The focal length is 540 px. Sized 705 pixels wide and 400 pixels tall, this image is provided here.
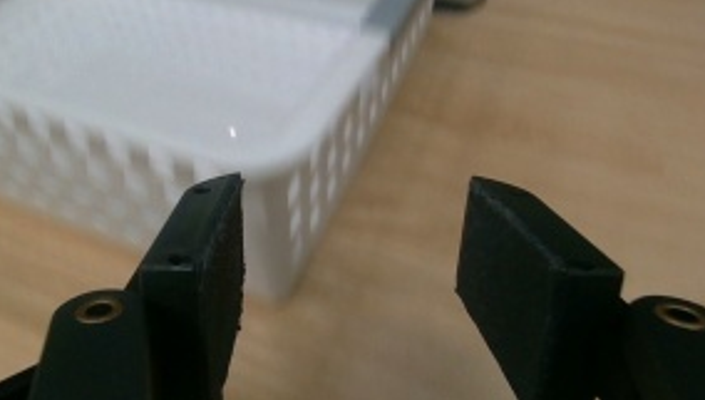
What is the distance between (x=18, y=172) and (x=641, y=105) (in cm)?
26.7

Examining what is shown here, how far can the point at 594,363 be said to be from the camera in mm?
77

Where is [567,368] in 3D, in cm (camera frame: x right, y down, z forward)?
(2.9, 2.3, 7.7)

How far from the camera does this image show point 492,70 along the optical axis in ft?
0.91

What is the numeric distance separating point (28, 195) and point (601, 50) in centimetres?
27.9

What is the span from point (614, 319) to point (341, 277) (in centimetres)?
13.3

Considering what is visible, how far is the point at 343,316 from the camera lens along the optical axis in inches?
7.50

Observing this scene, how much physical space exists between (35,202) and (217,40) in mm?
135

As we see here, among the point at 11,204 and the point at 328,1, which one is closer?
the point at 11,204

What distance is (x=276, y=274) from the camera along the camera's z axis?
6.93 inches

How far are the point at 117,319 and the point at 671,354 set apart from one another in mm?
64

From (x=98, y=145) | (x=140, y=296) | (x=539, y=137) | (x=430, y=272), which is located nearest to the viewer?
(x=140, y=296)

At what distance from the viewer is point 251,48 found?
0.940ft

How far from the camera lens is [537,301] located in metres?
0.08

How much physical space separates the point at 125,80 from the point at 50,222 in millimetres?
90

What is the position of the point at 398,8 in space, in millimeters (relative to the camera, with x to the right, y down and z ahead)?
(14, -60, 172)

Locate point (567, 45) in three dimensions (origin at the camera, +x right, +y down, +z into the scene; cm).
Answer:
(11.0, -8.0, 29.0)

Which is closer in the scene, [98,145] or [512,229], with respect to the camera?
[512,229]

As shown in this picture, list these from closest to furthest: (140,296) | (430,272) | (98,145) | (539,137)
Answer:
1. (140,296)
2. (98,145)
3. (430,272)
4. (539,137)

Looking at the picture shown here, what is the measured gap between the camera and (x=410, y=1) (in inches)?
6.91

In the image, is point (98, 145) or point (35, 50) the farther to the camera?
point (35, 50)

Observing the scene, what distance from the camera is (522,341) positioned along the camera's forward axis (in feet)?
0.27

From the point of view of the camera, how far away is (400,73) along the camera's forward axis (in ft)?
0.83
